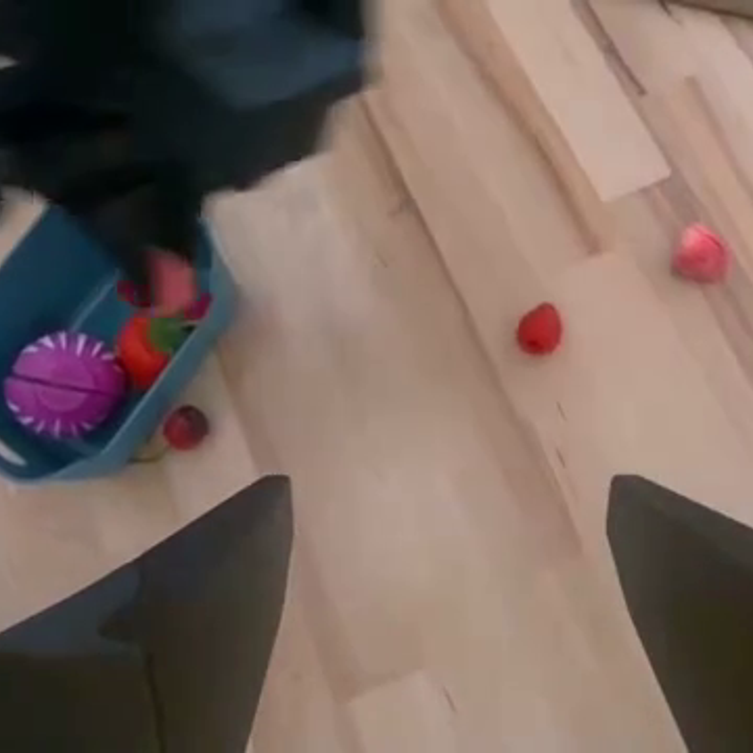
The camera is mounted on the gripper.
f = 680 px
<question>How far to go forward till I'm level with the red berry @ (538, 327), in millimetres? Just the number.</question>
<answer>238</answer>
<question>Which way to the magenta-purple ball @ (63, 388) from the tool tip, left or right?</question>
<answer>left</answer>
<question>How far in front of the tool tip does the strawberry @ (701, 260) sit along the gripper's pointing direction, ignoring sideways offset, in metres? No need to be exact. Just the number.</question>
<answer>0.25</answer>
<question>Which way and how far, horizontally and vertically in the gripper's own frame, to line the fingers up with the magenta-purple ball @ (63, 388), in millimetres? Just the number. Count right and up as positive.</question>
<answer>-181, -69</answer>
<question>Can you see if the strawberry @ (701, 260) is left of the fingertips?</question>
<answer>No.</answer>
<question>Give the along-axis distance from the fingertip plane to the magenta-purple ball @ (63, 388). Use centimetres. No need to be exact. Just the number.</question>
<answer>23</answer>
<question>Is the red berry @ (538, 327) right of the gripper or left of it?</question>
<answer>right</answer>
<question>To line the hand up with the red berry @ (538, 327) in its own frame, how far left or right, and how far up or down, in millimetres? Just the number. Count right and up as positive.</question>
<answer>61, -40</answer>
